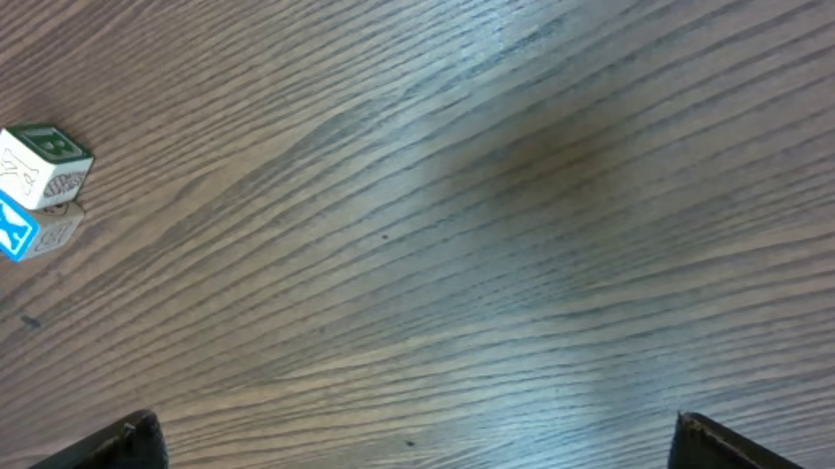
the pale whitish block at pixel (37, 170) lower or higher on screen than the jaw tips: higher
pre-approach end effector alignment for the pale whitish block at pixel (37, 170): 0.19 m to the left, then 0.00 m up
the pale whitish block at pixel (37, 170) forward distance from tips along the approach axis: 0.17 m
